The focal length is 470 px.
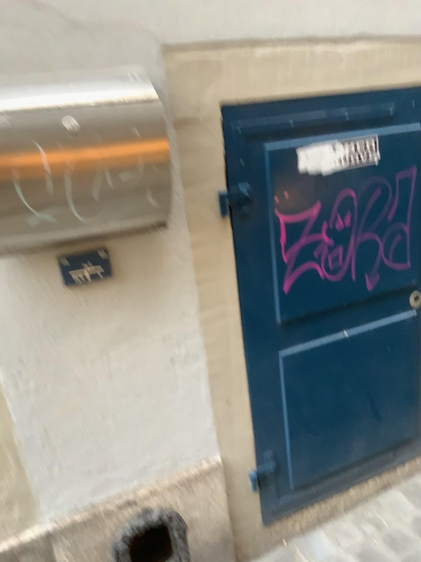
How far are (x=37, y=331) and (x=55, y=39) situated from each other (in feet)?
2.01

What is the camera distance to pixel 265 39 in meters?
1.11

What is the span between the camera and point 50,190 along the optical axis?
0.90m

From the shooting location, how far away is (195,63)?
1060 millimetres

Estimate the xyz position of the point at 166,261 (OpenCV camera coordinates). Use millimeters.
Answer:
(-109, -44, 1150)

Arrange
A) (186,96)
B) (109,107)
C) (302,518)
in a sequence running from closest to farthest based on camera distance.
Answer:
(109,107), (186,96), (302,518)

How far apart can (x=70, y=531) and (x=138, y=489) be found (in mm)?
195

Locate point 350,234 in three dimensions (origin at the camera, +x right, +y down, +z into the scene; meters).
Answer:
(0.40, -0.13, 1.35)

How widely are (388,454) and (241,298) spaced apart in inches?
35.1

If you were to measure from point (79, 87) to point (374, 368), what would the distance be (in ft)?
3.92

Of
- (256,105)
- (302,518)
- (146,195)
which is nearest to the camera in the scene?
(146,195)

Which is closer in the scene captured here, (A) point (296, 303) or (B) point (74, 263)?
(B) point (74, 263)

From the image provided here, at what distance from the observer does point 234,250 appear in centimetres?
122

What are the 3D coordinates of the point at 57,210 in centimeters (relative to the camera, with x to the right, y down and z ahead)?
(-31, -14, 93)

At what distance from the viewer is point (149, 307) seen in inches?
45.8

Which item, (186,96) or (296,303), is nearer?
(186,96)

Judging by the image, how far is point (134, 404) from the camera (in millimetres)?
1216

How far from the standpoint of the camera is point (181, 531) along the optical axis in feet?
4.45

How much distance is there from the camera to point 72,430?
1.16 m

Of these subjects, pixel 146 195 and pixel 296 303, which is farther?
pixel 296 303

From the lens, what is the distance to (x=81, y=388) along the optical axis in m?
1.15

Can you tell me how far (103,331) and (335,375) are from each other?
0.75m

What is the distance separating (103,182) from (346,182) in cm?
69
